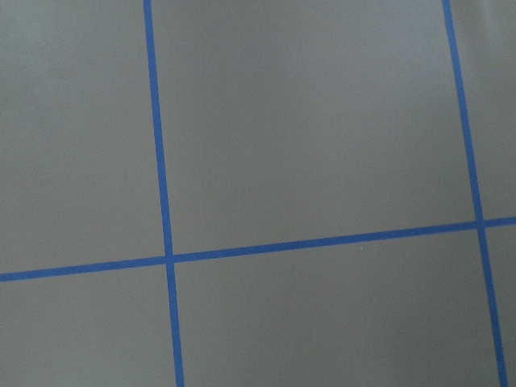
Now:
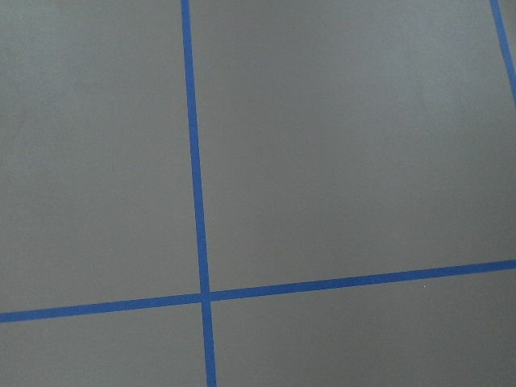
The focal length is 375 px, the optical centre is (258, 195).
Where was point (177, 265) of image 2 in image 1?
[145, 232]
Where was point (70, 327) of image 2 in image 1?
[54, 285]
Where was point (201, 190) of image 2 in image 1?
[165, 166]
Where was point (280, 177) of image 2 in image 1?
[235, 153]
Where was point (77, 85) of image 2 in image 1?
[50, 70]
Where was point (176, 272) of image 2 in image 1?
[144, 238]
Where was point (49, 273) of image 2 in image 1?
[34, 240]
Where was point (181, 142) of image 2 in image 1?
[146, 122]
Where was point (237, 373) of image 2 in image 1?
[197, 323]
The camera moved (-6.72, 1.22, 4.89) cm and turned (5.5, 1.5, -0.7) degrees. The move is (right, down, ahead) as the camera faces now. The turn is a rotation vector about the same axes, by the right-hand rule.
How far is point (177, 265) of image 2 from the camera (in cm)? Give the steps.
Same point in image 1: (145, 232)
Lens distortion: small
Without the rotation = (145, 232) rotated by (-5.5, -1.5, 0.7) degrees = (132, 268)
Parallax in x = 132 − 177 = -45 px
Pixels from centre = 132 − 258 = -126 px
Depth = (focal length × move right − pixels from centre × move ahead) ÷ parallax = (375 × (-6.72) − (-126) × 4.89) ÷ (-45) = (-2520 − (-616.14)) ÷ (-45) = -1903.86 ÷ (-45) = 42.3 cm
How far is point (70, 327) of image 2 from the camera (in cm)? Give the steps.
Same point in image 1: (54, 285)
Lens distortion: small
Without the rotation = (54, 285) rotated by (-5.5, -1.5, 0.7) degrees = (34, 323)
Parallax in x = 34 − 70 = -36 px
Pixels from centre = 34 − 258 = -224 px
Depth = (focal length × move right − pixels from centre × move ahead) ÷ parallax = (375 × (-6.72) − (-224) × 4.89) ÷ (-36) = (-2520 − (-1095.36)) ÷ (-36) = -1424.64 ÷ (-36) = 39.6 cm
